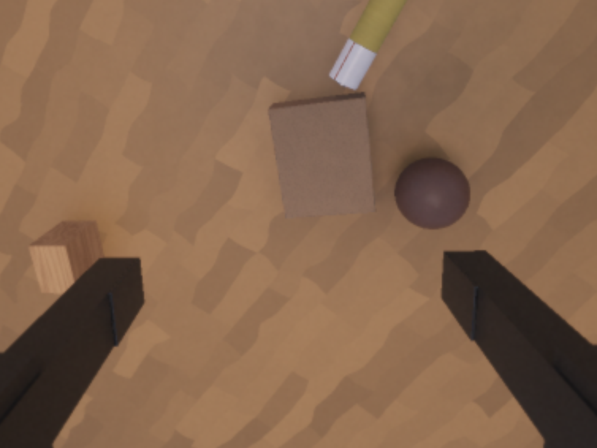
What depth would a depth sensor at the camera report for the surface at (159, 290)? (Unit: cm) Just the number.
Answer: 35.1
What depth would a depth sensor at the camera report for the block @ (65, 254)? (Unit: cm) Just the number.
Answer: 29.7
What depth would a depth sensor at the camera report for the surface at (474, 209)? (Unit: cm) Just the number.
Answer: 29.4
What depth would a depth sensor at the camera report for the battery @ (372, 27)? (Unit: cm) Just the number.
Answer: 23.4
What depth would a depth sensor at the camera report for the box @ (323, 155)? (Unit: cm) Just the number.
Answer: 26.7
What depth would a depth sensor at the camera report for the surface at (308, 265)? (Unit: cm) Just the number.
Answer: 32.6
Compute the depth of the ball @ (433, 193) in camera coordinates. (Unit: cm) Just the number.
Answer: 24.9
